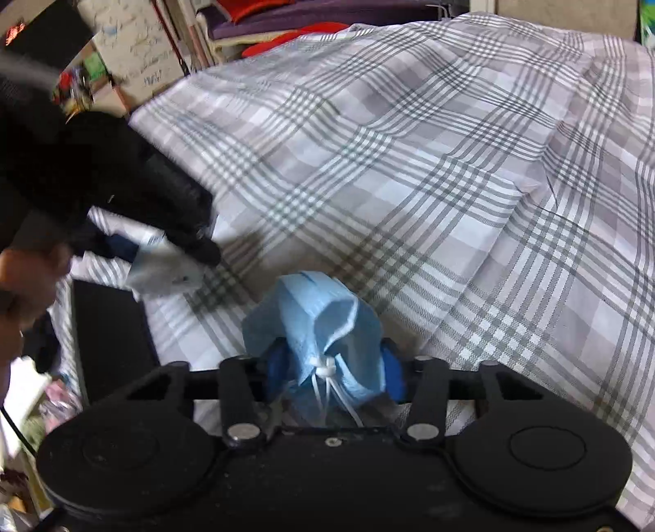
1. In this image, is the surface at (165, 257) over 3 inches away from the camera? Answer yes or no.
yes
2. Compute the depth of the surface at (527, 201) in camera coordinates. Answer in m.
The depth is 0.190 metres.
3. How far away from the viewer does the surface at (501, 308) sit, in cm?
Somewhere near 15.6 centimetres.
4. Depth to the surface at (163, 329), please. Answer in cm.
I'd say 20.5 centimetres.
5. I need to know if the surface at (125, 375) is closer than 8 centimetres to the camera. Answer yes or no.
no
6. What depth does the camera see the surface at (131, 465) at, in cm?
Around 3.9 centimetres.
